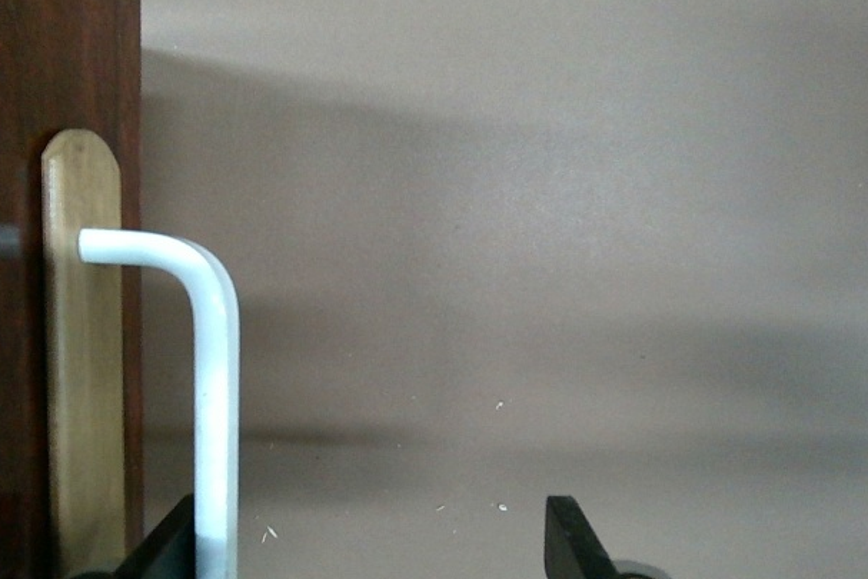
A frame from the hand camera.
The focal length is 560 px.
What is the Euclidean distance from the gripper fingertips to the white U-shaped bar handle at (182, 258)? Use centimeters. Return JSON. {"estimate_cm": 9.7}
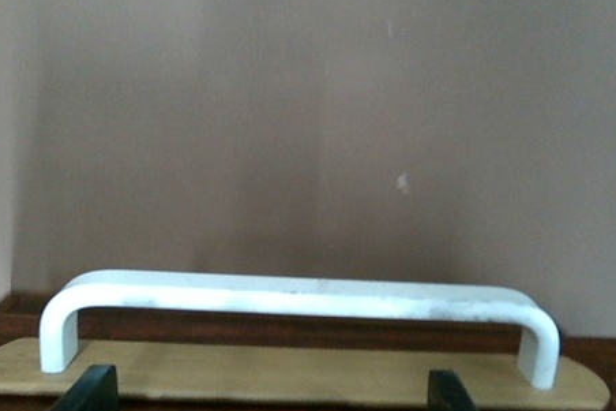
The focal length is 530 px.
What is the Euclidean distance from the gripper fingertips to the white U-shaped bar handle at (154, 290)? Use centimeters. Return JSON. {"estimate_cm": 6.1}
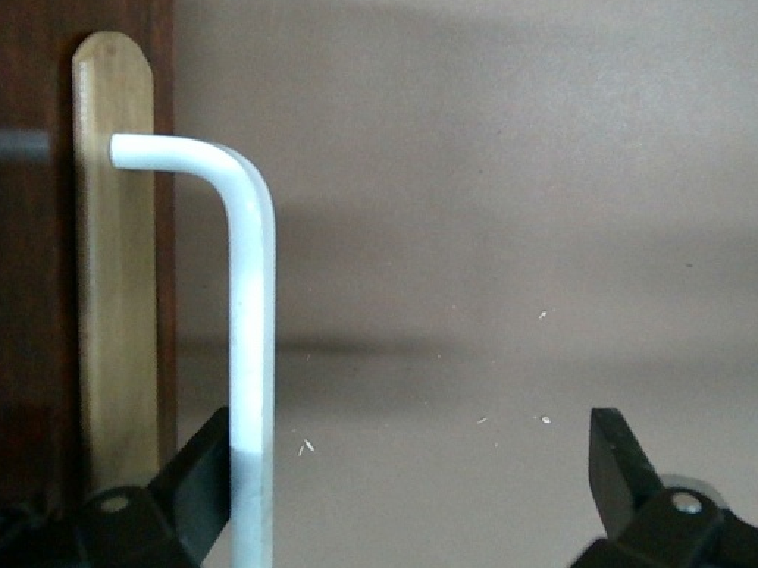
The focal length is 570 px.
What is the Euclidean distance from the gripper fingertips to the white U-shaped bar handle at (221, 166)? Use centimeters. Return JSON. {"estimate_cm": 9.6}
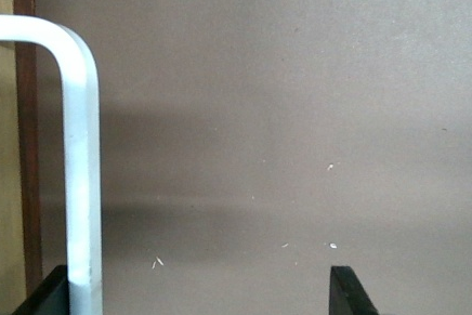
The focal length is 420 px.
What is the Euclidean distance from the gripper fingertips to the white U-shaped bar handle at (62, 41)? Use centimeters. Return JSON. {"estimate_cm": 10.6}
